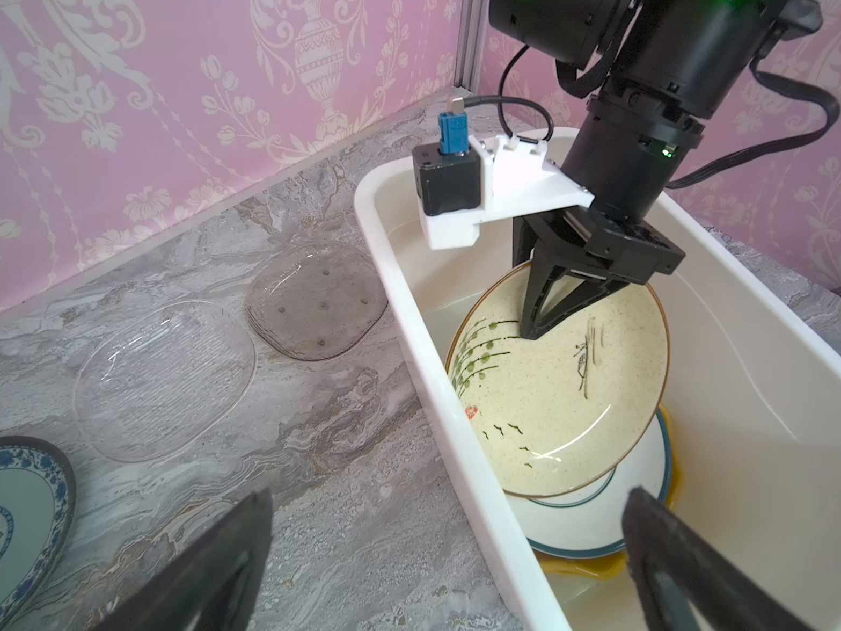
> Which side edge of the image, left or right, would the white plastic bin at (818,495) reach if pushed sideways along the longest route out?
Left
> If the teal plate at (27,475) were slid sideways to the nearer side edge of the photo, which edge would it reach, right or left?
Left
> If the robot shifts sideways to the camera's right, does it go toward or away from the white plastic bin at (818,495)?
Toward
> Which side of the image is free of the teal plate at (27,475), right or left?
Right
